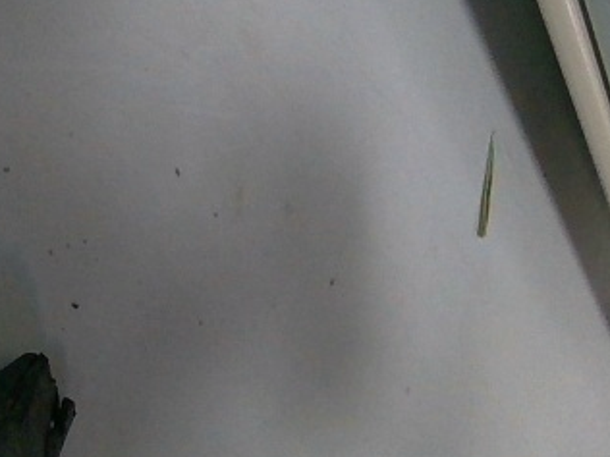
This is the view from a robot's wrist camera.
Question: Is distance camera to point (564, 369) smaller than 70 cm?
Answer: Yes.

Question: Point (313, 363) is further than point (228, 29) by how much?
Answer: 2.7 cm.

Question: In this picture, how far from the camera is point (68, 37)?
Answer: 10.1 cm.

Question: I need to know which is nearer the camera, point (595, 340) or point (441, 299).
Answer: Point (441, 299).

